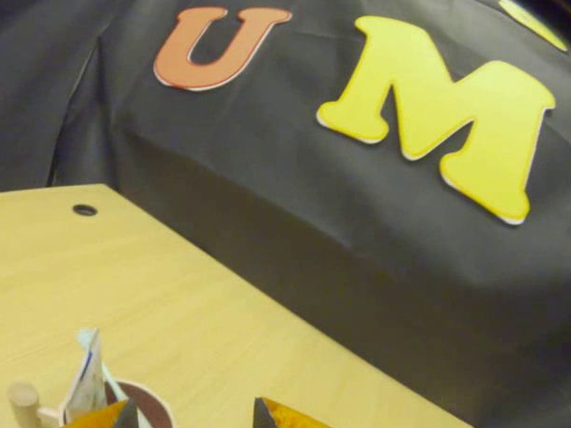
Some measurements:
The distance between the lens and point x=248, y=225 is 526 millimetres.
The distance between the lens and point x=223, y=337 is 376 millimetres.
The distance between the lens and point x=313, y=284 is 493 millimetres.
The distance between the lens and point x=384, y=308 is 445 millimetres.
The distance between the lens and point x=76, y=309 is 297 millimetres.
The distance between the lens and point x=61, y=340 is 240 millimetres.
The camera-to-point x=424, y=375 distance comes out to 418 millimetres.
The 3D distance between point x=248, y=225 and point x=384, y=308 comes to 277 millimetres.
